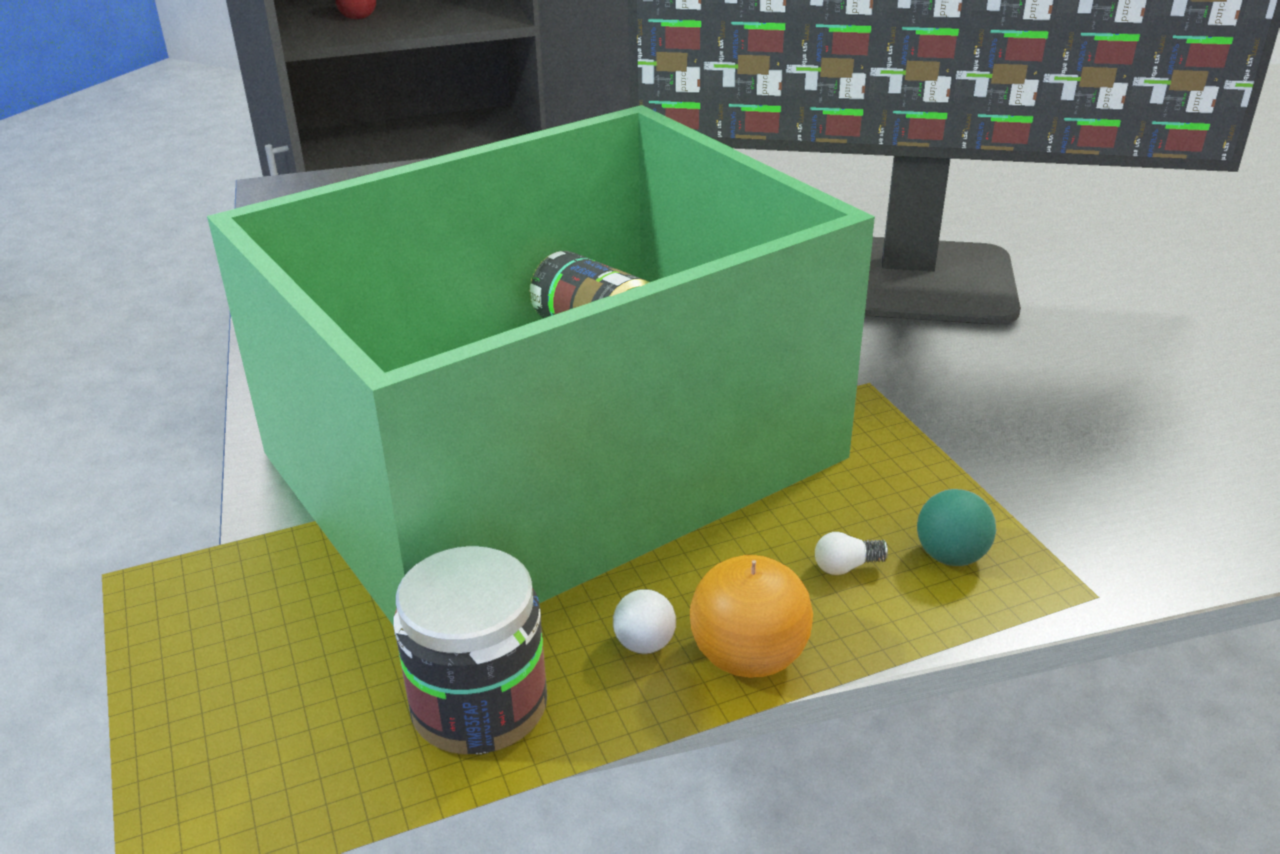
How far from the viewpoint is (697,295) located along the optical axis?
80.0 cm

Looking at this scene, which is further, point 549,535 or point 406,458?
point 549,535

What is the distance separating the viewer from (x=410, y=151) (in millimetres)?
2323

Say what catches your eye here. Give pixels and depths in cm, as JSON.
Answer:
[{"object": "ball", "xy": [644, 621], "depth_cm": 78.4}, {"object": "monitor", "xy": [958, 102], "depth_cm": 113.4}]

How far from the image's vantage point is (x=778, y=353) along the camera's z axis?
877 mm

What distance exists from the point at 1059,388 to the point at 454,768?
2.149 ft

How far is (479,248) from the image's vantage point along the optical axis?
1026 mm

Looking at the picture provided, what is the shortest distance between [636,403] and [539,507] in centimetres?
9.8

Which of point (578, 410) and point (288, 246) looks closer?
point (578, 410)

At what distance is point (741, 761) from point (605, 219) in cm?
94.3

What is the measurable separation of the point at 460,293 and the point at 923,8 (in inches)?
19.80

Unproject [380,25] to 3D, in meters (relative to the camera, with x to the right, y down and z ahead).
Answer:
(-0.478, -0.740, 2.170)

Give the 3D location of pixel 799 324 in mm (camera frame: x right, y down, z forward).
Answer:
(119, -76, 875)

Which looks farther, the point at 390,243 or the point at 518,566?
the point at 390,243

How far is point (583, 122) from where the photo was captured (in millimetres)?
1038

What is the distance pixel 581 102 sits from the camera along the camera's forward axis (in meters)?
2.182

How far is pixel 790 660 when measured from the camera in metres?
0.765

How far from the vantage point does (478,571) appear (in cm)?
72.6
